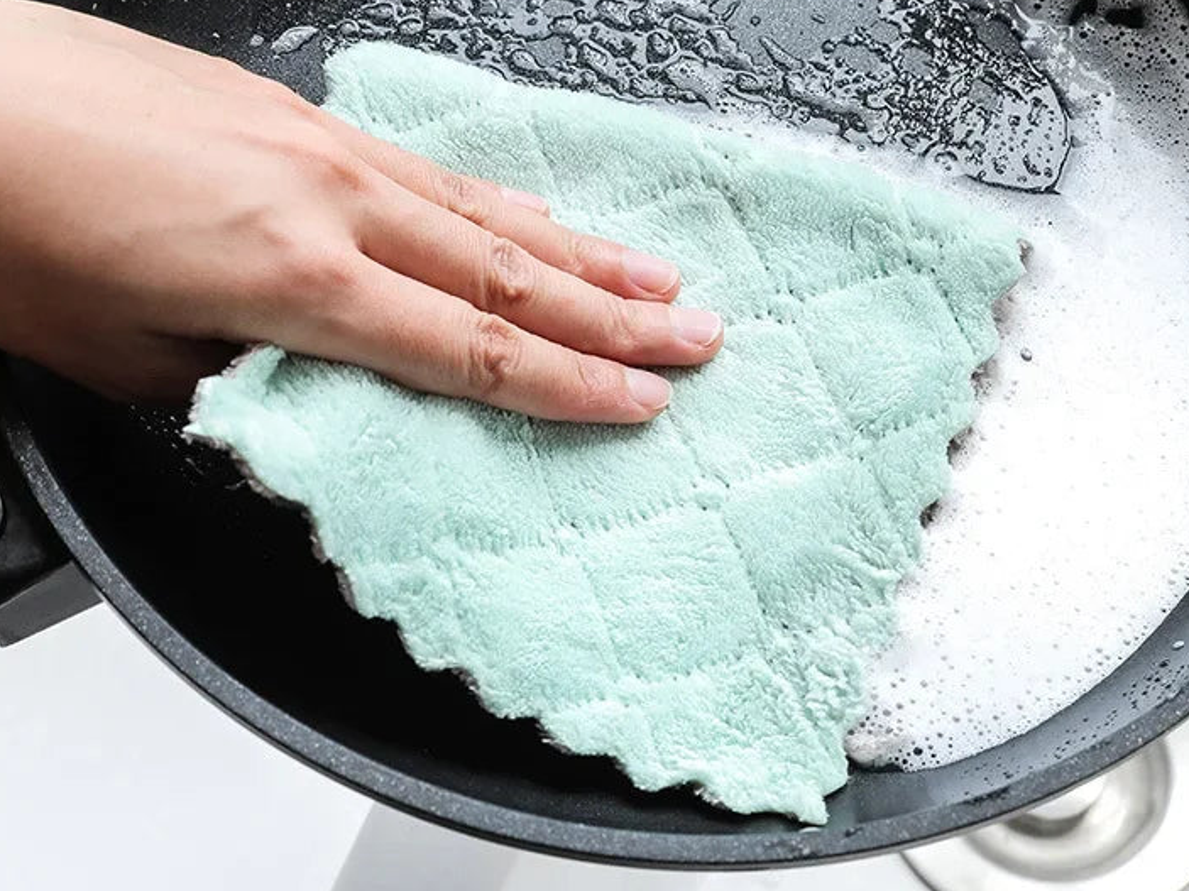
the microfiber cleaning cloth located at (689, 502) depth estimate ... 509 mm
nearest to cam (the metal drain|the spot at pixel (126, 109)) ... The spot at pixel (126, 109)
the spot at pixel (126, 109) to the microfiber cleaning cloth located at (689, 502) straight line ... 138 mm
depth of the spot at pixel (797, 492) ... 511 mm
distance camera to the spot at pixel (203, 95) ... 502 mm
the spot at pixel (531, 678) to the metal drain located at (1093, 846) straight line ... 291 mm
